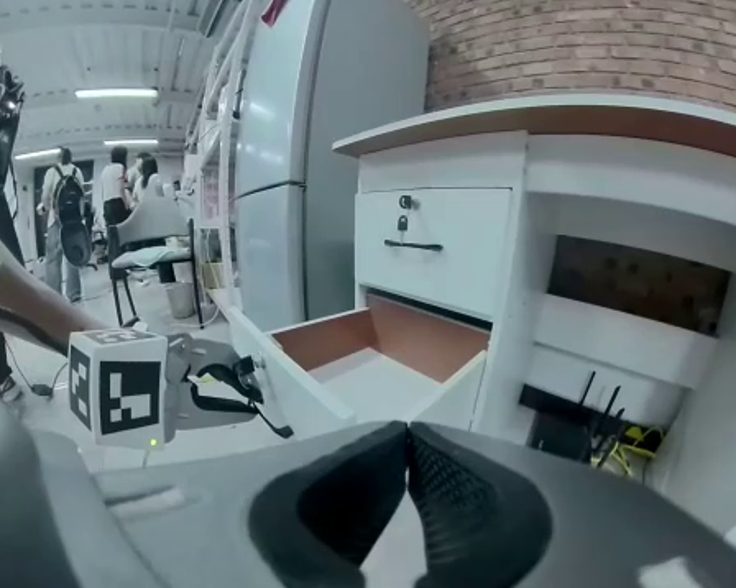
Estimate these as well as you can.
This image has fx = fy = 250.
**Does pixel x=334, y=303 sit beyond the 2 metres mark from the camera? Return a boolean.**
False

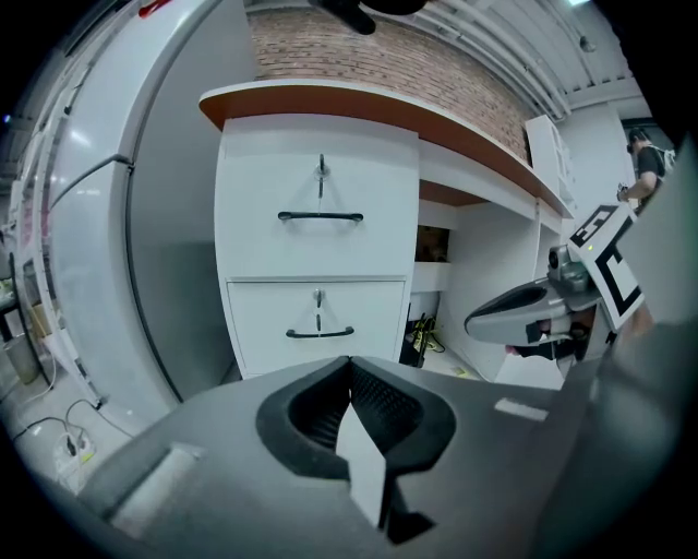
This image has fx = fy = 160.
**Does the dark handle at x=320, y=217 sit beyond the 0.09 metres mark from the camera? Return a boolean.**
True

